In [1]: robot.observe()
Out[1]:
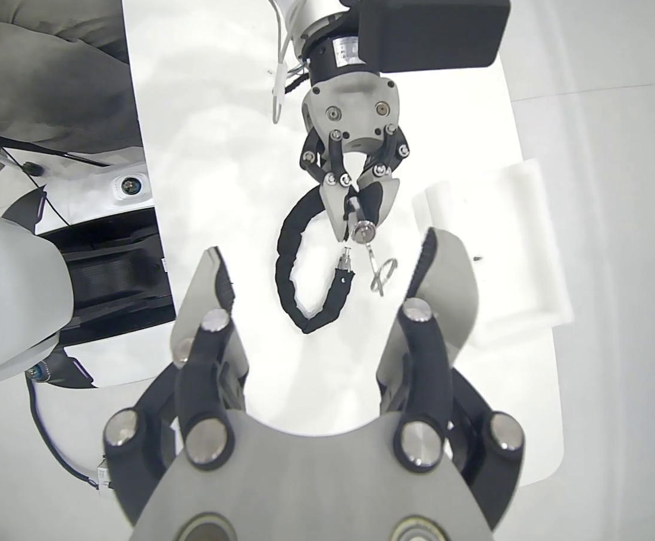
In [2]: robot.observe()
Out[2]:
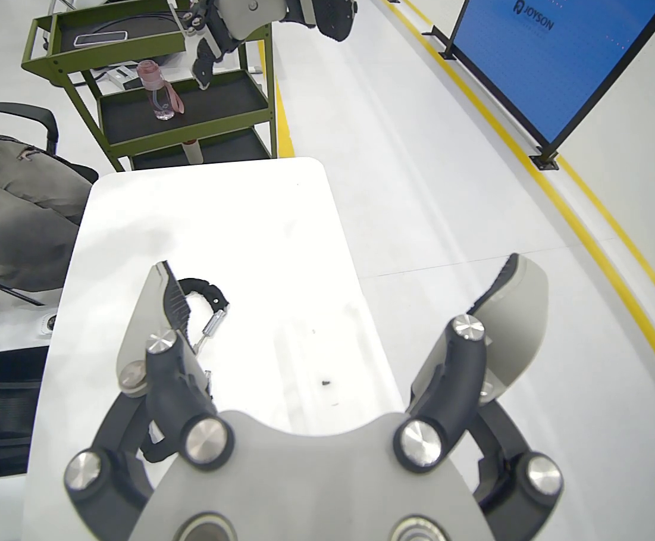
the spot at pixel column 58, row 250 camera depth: 71.7cm
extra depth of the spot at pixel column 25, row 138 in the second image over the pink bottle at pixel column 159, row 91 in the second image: 47.5cm
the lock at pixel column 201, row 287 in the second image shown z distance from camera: 56.8cm
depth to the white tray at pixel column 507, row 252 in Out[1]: 44.8cm
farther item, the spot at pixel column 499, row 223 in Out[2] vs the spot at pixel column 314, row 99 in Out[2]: the spot at pixel column 314, row 99 in Out[2]
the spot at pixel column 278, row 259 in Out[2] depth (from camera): 62.4cm
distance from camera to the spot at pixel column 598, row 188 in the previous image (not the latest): 105.9cm
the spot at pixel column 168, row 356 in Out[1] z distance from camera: 77.8cm
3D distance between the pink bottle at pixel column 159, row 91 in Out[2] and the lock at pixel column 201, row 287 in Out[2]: 92.6cm
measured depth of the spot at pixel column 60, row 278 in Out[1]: 43.5cm
